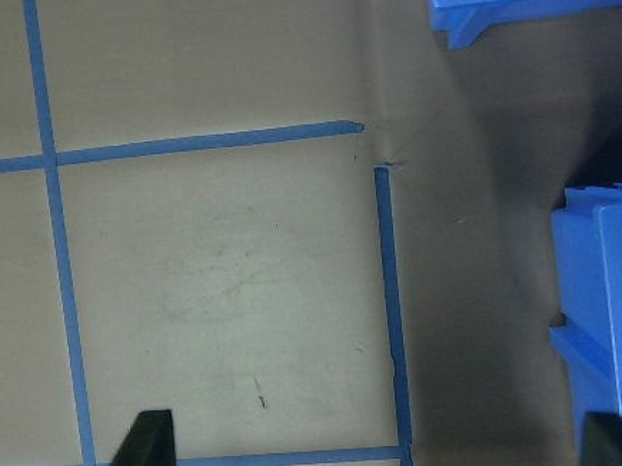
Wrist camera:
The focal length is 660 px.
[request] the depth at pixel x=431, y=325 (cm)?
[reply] Along the camera's viewing axis, pixel x=431, y=325 is 47.7 cm out.
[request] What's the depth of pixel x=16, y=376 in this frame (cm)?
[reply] The distance between the lens and pixel x=16, y=376 is 51.3 cm.
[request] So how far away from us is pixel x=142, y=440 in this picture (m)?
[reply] The camera is separated from pixel x=142, y=440 by 0.129 m.
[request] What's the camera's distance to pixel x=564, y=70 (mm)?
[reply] Pixel x=564, y=70 has a depth from the camera of 446 mm.
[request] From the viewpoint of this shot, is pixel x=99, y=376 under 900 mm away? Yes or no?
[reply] yes
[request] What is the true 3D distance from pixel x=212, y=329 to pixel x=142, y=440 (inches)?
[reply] The distance separating pixel x=212, y=329 and pixel x=142, y=440 is roughly 14.5 in.
